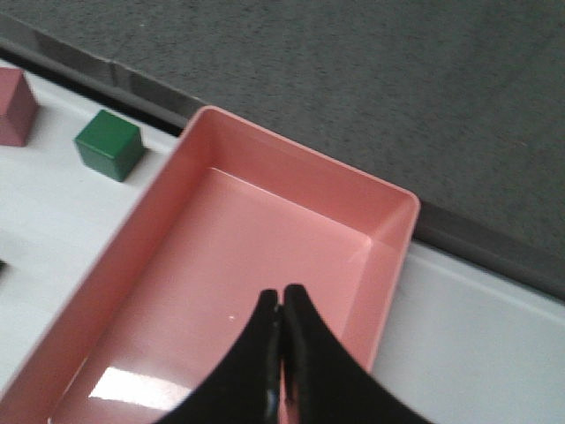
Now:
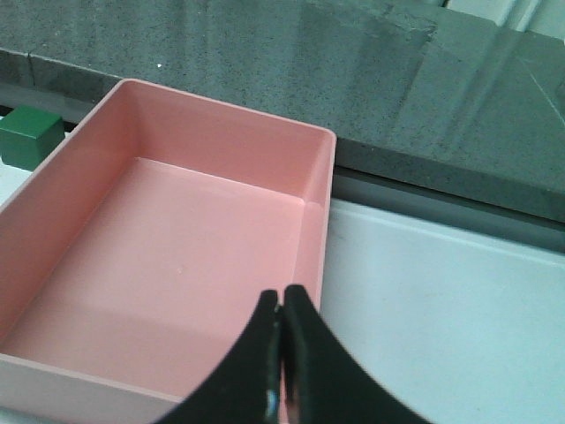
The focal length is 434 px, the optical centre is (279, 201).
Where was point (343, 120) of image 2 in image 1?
[435, 175]
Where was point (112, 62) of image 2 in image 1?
[195, 74]
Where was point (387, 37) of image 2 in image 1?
[528, 20]
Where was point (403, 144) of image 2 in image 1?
[498, 216]
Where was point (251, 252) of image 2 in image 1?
hidden
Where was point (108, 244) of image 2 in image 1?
[174, 278]
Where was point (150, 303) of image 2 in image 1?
[205, 352]
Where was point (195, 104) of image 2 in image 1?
[274, 144]
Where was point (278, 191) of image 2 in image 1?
[348, 225]
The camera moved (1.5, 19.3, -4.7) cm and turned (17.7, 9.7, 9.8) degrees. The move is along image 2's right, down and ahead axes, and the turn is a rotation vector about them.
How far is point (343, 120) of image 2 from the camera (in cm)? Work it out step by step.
In image 1: (435, 175)
Lens distortion: small
With the camera's turn undone = (435, 175) rotated by (-17.7, -9.7, -9.8) degrees = (363, 289)
Shift in y = 289 - 120 = 169 px
Pixels from centre = 289 - 201 = 88 px
Depth = (focal length * move down - pixels from centre * move ahead) / shift = (434 * 19.3 - 88 * (-4.7)) / 169 = (8376.2 - (-413.6)) / 169 = 8789.8 / 169 = 52.0 cm
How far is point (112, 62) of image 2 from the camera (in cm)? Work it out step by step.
In image 1: (195, 74)
Lens distortion: small
With the camera's turn undone = (195, 74) rotated by (-17.7, -9.7, -9.8) degrees = (110, 231)
Shift in y = 231 - 62 = 169 px
Pixels from centre = 231 - 201 = 30 px
Depth = (focal length * move down - pixels from centre * move ahead) / shift = (434 * 19.3 - 30 * (-4.7)) / 169 = (8376.2 - (-141)) / 169 = 8517.2 / 169 = 50.4 cm
